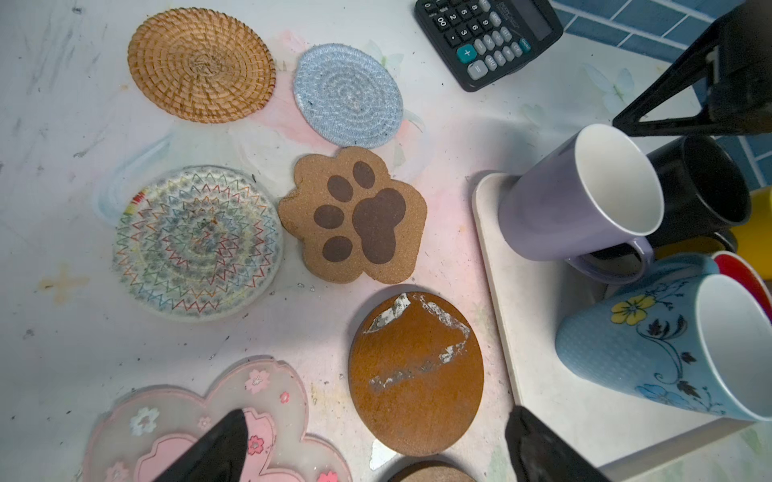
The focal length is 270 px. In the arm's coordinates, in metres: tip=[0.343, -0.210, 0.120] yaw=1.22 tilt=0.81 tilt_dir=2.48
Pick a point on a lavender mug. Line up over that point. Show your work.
Lavender mug: pixel (585, 203)
Spot straight below the gripper: (327, 383)
Error right in the picture ≈ 0.163 m
Error up in the picture ≈ 0.111 m
Picture right, in the arm's axes = (cos(yaw), sin(yaw)) = (cos(1.22), sin(1.22)) = (0.344, 0.939)
Picture up, in the arm's axes = (-sin(yaw), cos(yaw)) = (-0.939, 0.344)
Move = error right × picture right + error up × picture up = 0.163 × (0.344, 0.939) + 0.111 × (-0.939, 0.344) = (-0.048, 0.191) m
New position = tip + move = (0.343, -0.210) + (-0.048, 0.191) = (0.295, -0.019) m
Length of the move = √((-0.048)² + 0.191²) = 0.197 m
Lined up before moving (within 0.02 m)? 0.197 ≥ 0.02, so no
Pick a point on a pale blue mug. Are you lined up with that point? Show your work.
Pale blue mug: pixel (674, 342)
Spot straight below the gripper: (327, 383)
Error right in the picture ≈ 0.194 m
Error up in the picture ≈ 0.023 m
Picture right, in the arm's axes = (cos(yaw), sin(yaw)) = (cos(1.22), sin(1.22)) = (0.344, 0.939)
Picture up, in the arm's axes = (-sin(yaw), cos(yaw)) = (-0.939, 0.344)
Move = error right × picture right + error up × picture up = 0.194 × (0.344, 0.939) + 0.023 × (-0.939, 0.344) = (0.045, 0.190) m
New position = tip + move = (0.343, -0.210) + (0.045, 0.190) = (0.388, -0.020) m
Length of the move = √(0.045² + 0.190²) = 0.195 m
Lined up (within 0.02 m)? 0.195 ≥ 0.02, so no
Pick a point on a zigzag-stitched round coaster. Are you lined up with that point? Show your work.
Zigzag-stitched round coaster: pixel (196, 256)
Spot straight below the gripper: (327, 383)
Error right in the picture ≈ -0.093 m
Error up in the picture ≈ 0.080 m
Picture right, in the arm's axes = (cos(yaw), sin(yaw)) = (cos(1.22), sin(1.22)) = (0.344, 0.939)
Picture up, in the arm's axes = (-sin(yaw), cos(yaw)) = (-0.939, 0.344)
Move = error right × picture right + error up × picture up = -0.093 × (0.344, 0.939) + 0.080 × (-0.939, 0.344) = (-0.107, -0.060) m
New position = tip + move = (0.343, -0.210) + (-0.107, -0.060) = (0.236, -0.270) m
Length of the move = √((-0.107)² + (-0.060)²) = 0.123 m
Lined up (within 0.02 m)? 0.123 ≥ 0.02, so no
